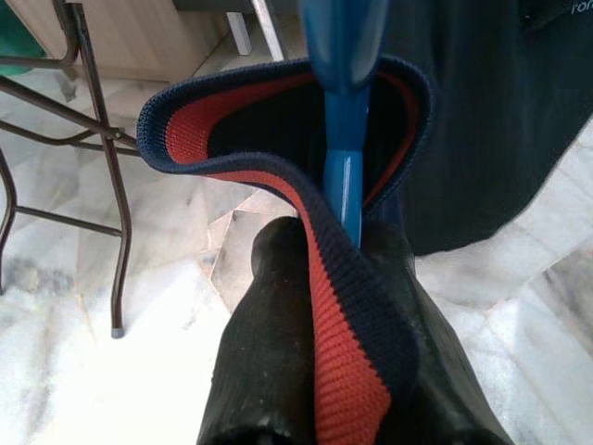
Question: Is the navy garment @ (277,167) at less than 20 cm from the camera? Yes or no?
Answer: Yes.

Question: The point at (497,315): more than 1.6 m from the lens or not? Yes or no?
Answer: No.

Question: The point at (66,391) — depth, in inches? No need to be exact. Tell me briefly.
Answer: The range from the camera to the point at (66,391) is 30 in.

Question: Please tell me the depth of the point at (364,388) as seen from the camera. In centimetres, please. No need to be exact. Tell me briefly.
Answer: The camera is separated from the point at (364,388) by 7 cm.

